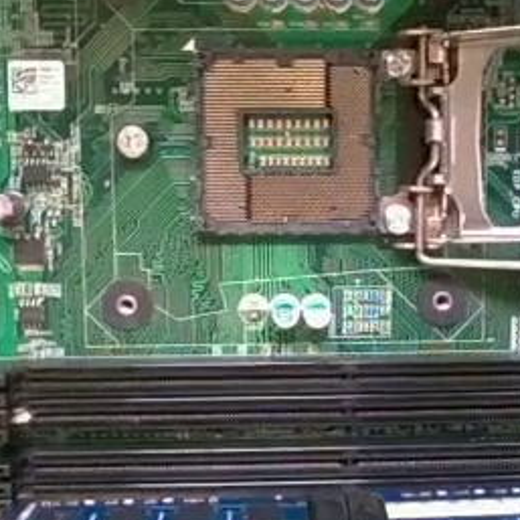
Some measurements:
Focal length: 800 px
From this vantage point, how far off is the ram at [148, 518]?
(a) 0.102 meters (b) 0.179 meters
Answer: (b)
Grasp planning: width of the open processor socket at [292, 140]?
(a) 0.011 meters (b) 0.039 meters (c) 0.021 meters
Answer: (b)
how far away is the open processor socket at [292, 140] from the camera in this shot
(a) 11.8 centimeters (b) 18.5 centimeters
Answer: (b)
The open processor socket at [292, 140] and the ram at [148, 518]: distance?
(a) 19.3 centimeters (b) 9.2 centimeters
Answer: (b)
